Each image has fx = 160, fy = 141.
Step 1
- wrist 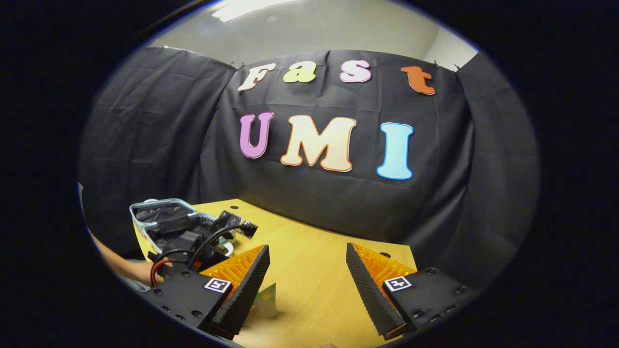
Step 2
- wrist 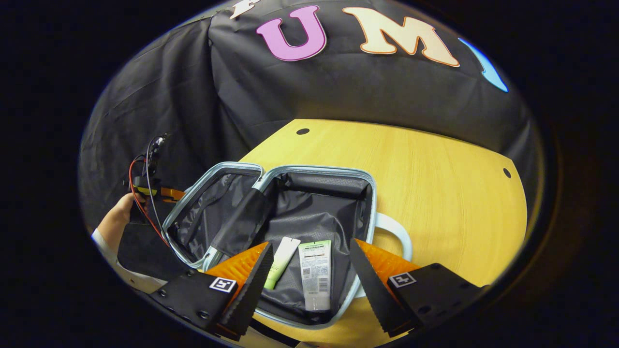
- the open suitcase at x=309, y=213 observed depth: 303 millimeters.
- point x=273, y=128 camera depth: 746 millimeters.
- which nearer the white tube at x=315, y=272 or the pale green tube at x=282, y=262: The white tube.
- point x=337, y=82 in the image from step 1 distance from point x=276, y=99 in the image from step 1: 395 millimeters.
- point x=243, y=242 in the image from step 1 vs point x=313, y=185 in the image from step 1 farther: Point x=313, y=185 in the image from step 1.
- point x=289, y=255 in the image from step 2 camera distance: 240 millimeters.
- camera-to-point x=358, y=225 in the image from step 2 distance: 252 millimeters.
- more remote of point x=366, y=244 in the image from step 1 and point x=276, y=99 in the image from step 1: Point x=276, y=99 in the image from step 1.
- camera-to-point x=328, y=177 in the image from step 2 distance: 301 millimeters.
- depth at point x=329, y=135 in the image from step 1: 762 millimeters.
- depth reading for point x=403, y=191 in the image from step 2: 306 millimeters.
